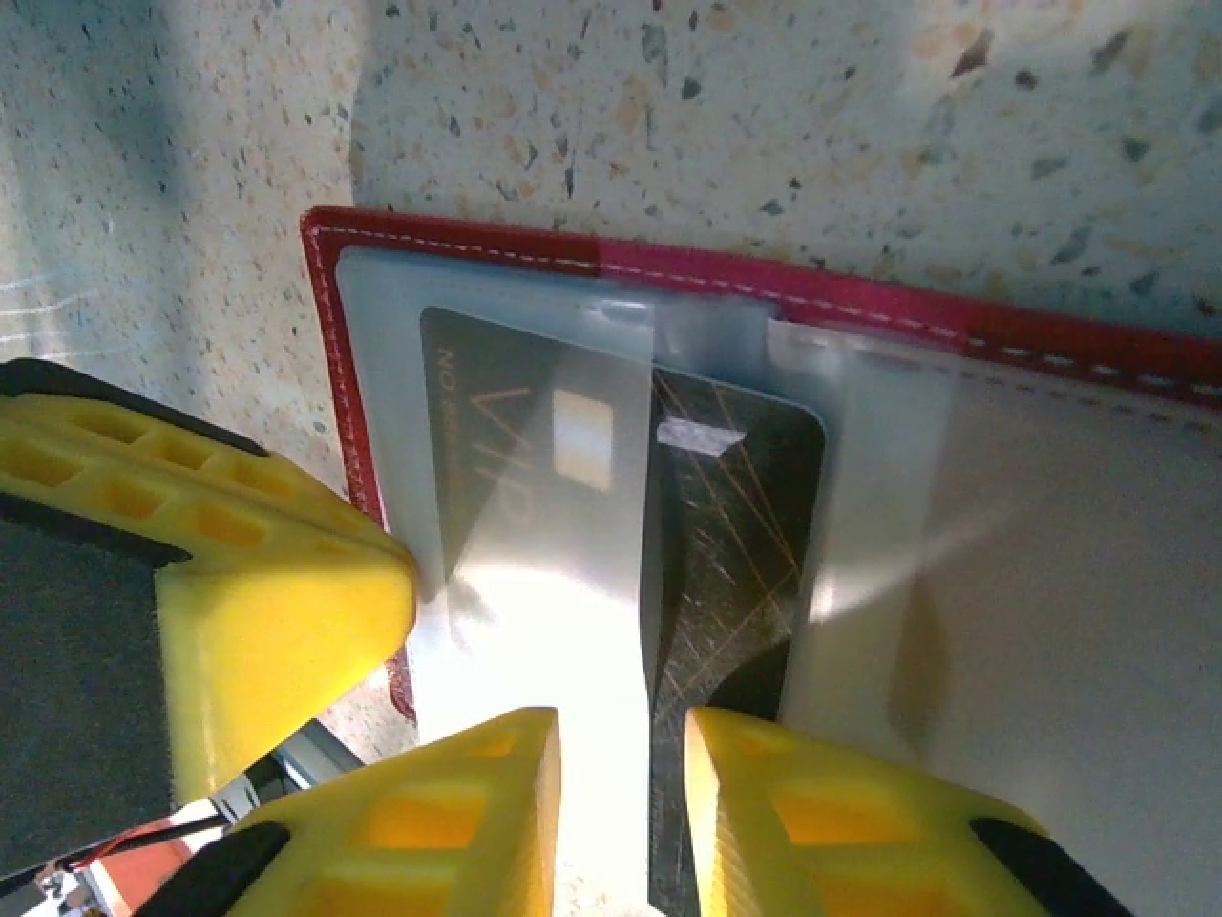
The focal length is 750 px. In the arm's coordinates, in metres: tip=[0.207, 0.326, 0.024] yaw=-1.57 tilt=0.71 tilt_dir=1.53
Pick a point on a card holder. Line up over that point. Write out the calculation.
Card holder: at (573, 258)
Spot straight below the gripper: (653, 718)
Error right in the picture ≈ -0.016 m
Error up in the picture ≈ 0.056 m
Picture right, in the arm's axes = (cos(yaw), sin(yaw)) = (cos(-1.57), sin(-1.57)) = (0.001, -1.000)
Picture up, in the arm's axes = (-sin(yaw), cos(yaw)) = (1.000, 0.001)
Move = error right · picture right + error up · picture up = -0.016 · (0.001, -1.000) + 0.056 · (1.000, 0.001) = (0.056, 0.016) m
New position = tip + move = (0.207, 0.326) + (0.056, 0.016) = (0.263, 0.342) m
Length of the move = √(0.056² + 0.016²) = 0.058 m
Already lined up (within 0.02 m)? 0.058 ≥ 0.02, so no
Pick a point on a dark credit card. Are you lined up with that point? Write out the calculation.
Dark credit card: at (736, 516)
Spot straight below the gripper: (653, 718)
Error right in the picture ≈ 0.010 m
Error up in the picture ≈ 0.033 m
Picture right, in the arm's axes = (cos(yaw), sin(yaw)) = (cos(-1.57), sin(-1.57)) = (0.001, -1.000)
Picture up, in the arm's axes = (-sin(yaw), cos(yaw)) = (1.000, 0.001)
Move = error right · picture right + error up · picture up = 0.010 · (0.001, -1.000) + 0.033 · (1.000, 0.001) = (0.033, -0.010) m
New position = tip + move = (0.207, 0.326) + (0.033, -0.010) = (0.240, 0.316) m
Length of the move = √(0.033² + (-0.010)²) = 0.034 m
Lined up (within 0.02 m)? 0.034 ≥ 0.02, so no
